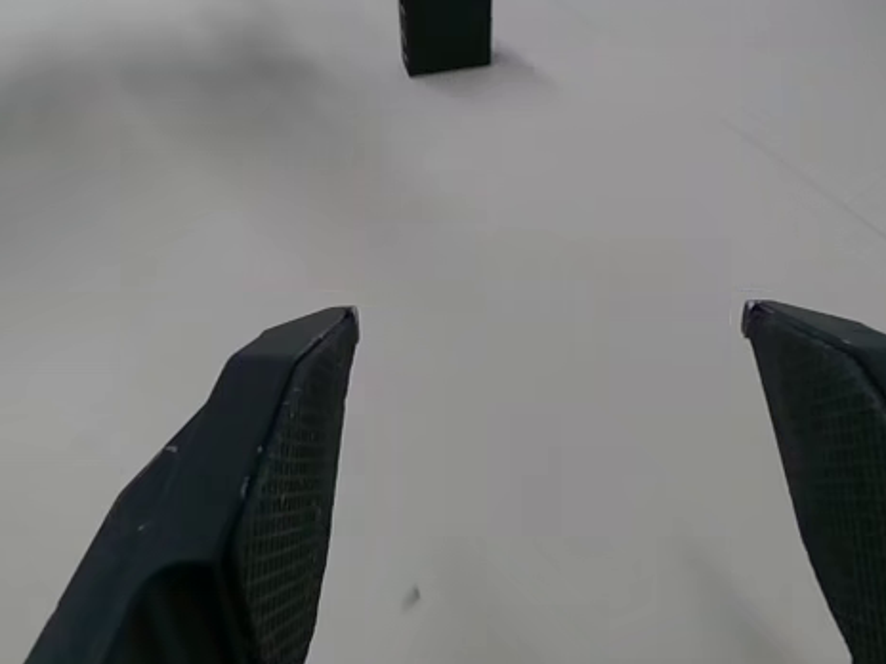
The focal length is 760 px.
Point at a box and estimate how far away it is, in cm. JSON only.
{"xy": [443, 8], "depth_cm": 35.7}
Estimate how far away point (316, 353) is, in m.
0.08
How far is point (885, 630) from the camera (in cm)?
6.9
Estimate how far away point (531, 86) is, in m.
0.38
